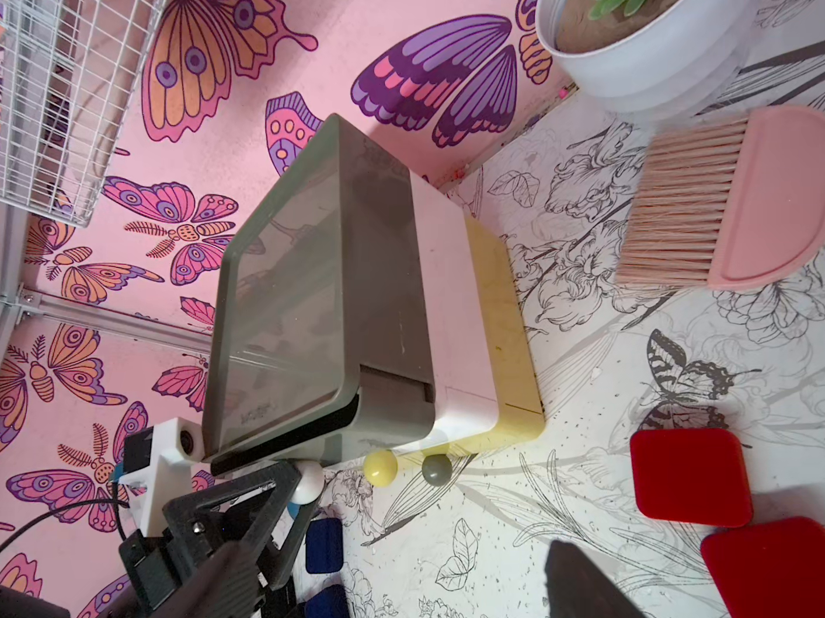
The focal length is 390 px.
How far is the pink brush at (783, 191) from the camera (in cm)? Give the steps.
Actual size ≈ 10.7 cm
Opposite edges: (762, 109), (803, 264)
Size in pixels = √((803 - 762)² + (264 - 109)²) = 160 px
Depth = focal length · actual size / size in pixels = 390 · 10.7 / 160 = 26.1 cm
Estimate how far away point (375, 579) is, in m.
0.444
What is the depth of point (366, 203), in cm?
25.8
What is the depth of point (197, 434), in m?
0.312
